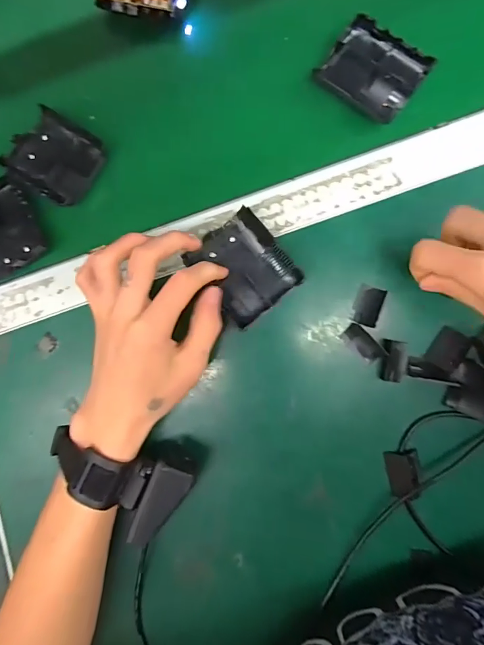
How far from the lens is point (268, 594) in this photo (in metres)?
0.358

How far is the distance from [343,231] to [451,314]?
10.7 centimetres

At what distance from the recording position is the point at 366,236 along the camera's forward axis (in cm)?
34.8

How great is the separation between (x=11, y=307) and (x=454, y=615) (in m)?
0.388

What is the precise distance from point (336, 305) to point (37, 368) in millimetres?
266

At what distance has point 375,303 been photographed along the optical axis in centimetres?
33.6

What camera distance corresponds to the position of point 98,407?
30.5cm

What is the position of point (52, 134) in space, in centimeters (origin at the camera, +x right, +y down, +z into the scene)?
(-17.5, -17.4, 34.2)

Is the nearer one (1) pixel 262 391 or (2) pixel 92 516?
(2) pixel 92 516

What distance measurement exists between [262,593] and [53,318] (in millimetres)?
277

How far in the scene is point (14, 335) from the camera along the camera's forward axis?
358 millimetres

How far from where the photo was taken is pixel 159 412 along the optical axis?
1.002 ft

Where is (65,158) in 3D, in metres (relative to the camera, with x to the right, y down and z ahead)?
(-0.162, -0.151, 0.344)

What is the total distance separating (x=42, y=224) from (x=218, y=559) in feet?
1.021

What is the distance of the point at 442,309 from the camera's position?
0.347 meters

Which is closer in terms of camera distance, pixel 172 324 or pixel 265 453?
pixel 172 324

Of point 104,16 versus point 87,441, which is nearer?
point 87,441

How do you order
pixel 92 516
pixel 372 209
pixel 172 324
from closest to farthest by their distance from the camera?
pixel 172 324 < pixel 92 516 < pixel 372 209

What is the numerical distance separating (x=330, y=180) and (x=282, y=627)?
0.352 m

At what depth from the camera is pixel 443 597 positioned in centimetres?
30.8

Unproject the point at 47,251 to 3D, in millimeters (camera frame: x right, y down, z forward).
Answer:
(-174, -66, 350)

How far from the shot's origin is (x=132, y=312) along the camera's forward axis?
0.276 meters

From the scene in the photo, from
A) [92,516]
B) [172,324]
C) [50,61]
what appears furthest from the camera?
[50,61]
